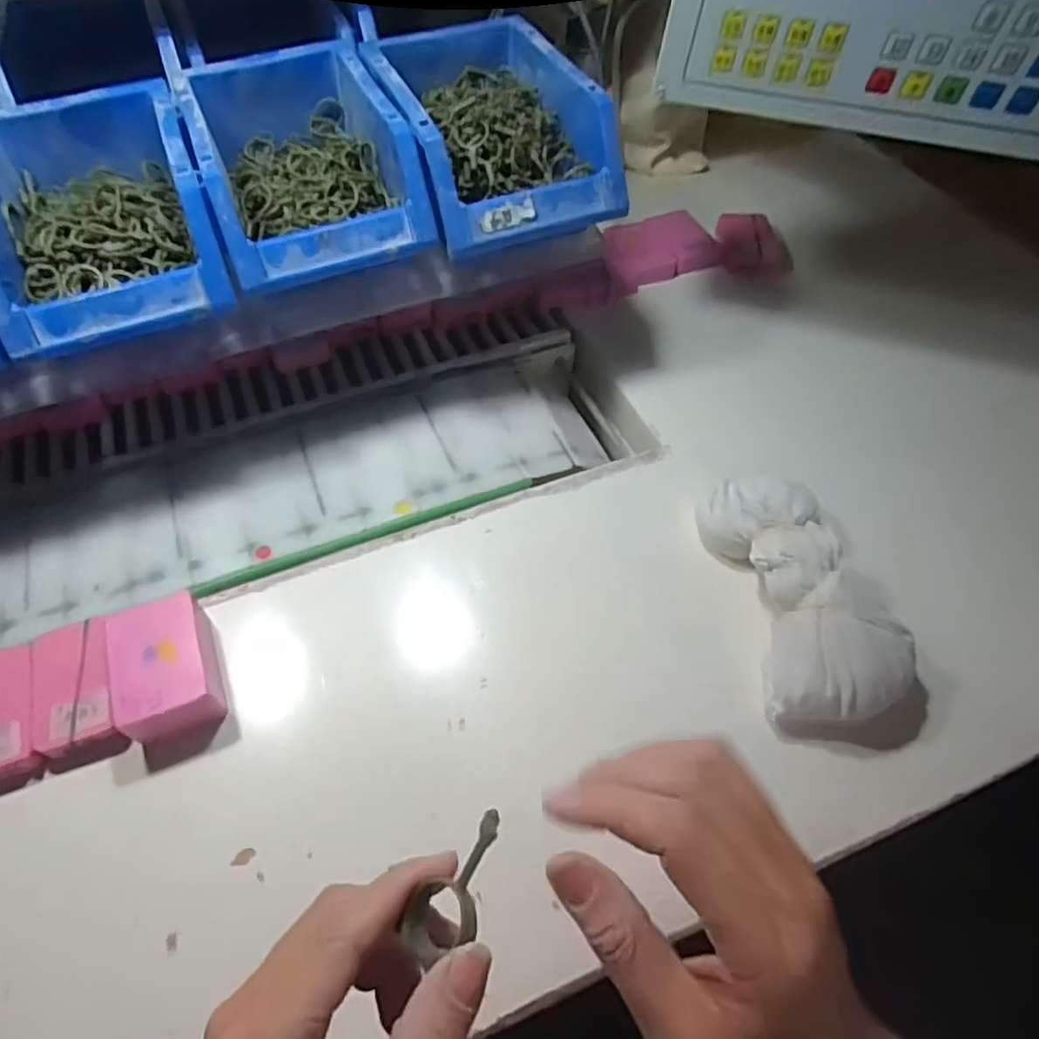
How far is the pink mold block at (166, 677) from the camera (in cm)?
36.8
